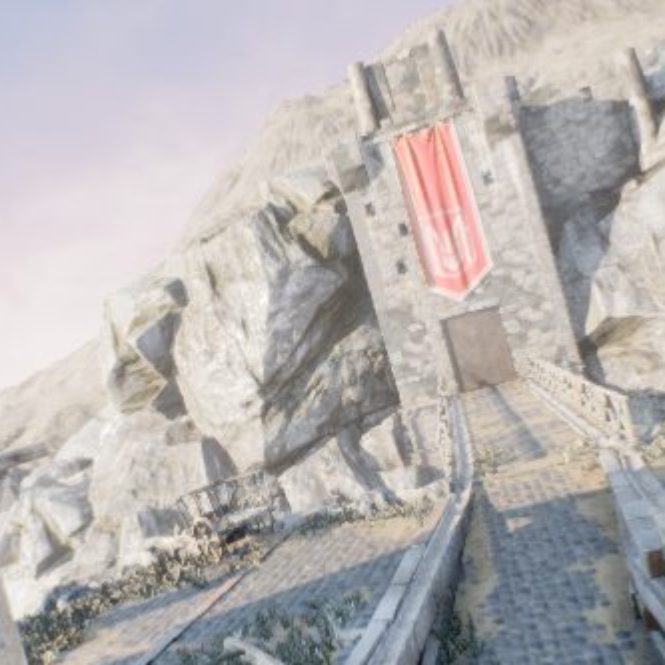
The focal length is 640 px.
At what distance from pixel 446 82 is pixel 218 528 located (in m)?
31.5

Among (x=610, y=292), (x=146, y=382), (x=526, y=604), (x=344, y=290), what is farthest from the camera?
(x=146, y=382)

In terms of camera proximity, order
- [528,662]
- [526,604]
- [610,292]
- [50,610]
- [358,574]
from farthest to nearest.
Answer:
[610,292], [50,610], [358,574], [526,604], [528,662]

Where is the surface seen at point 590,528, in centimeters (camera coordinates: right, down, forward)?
(499, 390, 1279)

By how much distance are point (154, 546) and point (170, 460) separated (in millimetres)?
21978

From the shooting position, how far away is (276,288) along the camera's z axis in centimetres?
3554

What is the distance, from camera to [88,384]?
70319 mm

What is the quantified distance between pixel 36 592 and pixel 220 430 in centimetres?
1380

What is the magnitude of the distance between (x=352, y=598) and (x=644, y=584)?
426 centimetres

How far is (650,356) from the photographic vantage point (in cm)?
3152

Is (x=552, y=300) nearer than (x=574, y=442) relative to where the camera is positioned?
No

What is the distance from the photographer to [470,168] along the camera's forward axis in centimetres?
3374

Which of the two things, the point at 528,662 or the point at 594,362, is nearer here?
the point at 528,662

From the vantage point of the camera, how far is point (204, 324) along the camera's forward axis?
124ft

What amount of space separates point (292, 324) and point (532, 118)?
16.7 m

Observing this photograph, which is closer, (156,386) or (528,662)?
(528,662)

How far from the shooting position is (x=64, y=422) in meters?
60.0

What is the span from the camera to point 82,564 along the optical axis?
33.8 m

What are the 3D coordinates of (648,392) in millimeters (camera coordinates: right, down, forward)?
(14423, 2932, 30932)

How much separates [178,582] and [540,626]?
25.4 feet

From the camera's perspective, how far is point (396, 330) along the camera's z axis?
113 ft

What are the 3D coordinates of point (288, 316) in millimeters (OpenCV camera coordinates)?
(-2587, -758, 35473)

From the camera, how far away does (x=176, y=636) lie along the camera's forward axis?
10.8 m
